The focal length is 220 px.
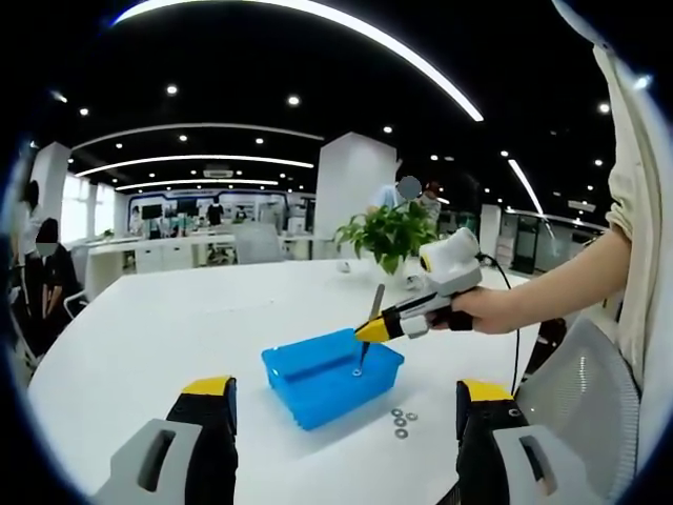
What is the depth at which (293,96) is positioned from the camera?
2.107 meters

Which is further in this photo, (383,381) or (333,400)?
(383,381)

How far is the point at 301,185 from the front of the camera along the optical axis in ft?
16.505

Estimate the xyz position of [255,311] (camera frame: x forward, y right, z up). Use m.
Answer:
(0.530, -0.244, -0.096)

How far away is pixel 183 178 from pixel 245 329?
19.106ft

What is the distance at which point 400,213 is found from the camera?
80.2 centimetres

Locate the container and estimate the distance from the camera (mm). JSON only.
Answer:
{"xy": [315, 382], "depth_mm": 299}

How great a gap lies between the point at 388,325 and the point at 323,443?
16.6cm

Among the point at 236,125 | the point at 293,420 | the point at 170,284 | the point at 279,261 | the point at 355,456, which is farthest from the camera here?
the point at 236,125

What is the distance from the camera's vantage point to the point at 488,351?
0.390 metres

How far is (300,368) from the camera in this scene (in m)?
0.315

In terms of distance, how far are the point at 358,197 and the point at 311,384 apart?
3054mm

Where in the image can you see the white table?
[158,337]

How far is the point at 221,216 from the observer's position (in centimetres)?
453.7

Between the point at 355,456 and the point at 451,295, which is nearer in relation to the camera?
the point at 355,456

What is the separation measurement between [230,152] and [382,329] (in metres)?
4.987

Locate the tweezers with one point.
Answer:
(378, 300)

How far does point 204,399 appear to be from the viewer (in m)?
0.070

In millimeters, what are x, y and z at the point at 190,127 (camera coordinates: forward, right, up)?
(2391, -2686, 2477)

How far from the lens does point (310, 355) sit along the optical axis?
32.6 centimetres
